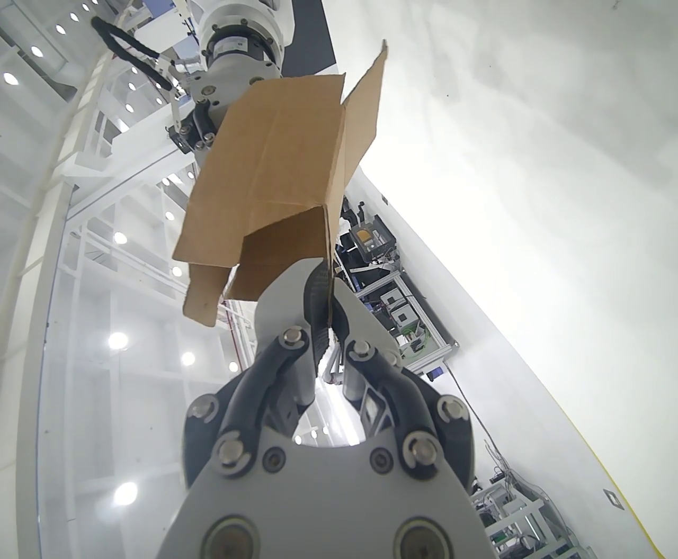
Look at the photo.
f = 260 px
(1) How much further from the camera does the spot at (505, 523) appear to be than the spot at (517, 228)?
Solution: Close to 2.07m.
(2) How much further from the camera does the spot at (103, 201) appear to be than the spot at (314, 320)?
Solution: Close to 4.36m.
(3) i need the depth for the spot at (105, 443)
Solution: Roughly 3.51m from the viewpoint.
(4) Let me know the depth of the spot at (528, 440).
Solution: I'd say 2.18m.
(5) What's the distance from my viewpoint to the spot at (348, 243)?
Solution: About 3.45m from the camera.
